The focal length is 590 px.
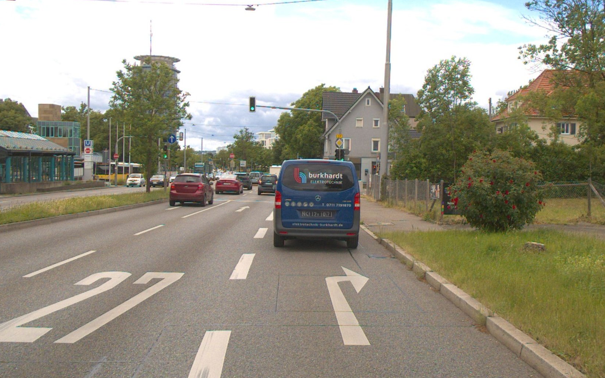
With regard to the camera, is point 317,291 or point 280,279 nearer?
point 317,291

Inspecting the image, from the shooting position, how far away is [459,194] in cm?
1326

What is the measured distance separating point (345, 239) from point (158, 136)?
2111 cm

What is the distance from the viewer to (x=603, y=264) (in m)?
7.80

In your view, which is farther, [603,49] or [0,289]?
[603,49]

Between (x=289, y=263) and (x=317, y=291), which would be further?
(x=289, y=263)

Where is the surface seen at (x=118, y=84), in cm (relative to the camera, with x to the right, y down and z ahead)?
(-1005, -547, 3257)

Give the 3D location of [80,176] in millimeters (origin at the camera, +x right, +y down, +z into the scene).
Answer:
(-23237, -1231, 62685)

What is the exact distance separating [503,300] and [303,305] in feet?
7.67

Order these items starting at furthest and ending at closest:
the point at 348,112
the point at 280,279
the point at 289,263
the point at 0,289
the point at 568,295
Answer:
the point at 348,112 > the point at 289,263 > the point at 280,279 > the point at 0,289 > the point at 568,295

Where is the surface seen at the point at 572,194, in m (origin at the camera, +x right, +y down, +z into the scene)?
(14.79, 0.29, 32.27)

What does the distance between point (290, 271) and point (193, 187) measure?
60.1ft

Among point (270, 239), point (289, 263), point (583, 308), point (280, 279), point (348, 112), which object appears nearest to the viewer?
point (583, 308)

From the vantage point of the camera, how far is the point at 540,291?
670 centimetres

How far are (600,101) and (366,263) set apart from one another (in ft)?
87.2

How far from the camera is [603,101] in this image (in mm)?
33072

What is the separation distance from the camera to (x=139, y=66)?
106 ft

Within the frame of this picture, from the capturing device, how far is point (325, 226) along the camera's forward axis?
1195 centimetres

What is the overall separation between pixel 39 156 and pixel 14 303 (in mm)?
51657

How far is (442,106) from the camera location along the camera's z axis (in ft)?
106

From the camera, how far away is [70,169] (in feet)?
192

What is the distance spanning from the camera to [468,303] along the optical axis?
23.1ft

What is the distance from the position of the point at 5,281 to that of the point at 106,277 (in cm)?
133
